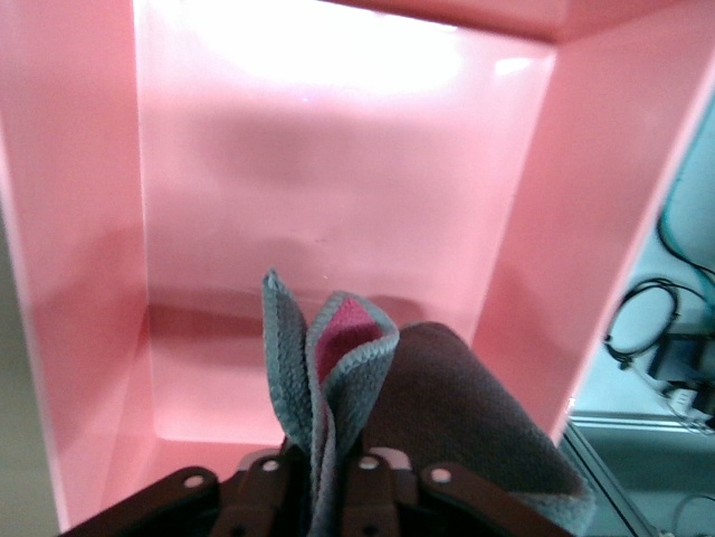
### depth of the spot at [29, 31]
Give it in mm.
143 millimetres

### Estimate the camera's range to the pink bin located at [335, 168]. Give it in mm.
246 millimetres

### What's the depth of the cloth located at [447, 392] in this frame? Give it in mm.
182 millimetres

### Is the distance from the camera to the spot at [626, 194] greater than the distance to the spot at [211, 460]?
No

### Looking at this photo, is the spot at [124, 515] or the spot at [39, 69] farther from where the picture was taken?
The spot at [39, 69]

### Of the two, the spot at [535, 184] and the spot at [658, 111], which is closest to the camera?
The spot at [658, 111]

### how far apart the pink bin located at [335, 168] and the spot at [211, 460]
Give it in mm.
222 millimetres

